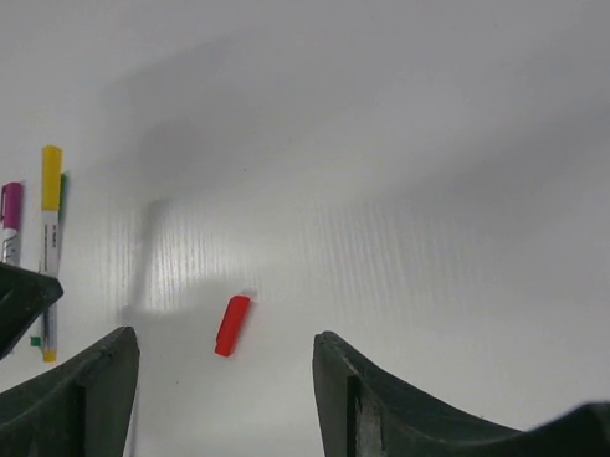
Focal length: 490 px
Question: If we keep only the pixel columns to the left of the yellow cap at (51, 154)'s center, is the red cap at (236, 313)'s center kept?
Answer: no

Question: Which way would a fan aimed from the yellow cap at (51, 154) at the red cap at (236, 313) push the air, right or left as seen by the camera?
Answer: right

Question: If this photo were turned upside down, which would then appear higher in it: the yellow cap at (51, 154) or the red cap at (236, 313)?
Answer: the red cap

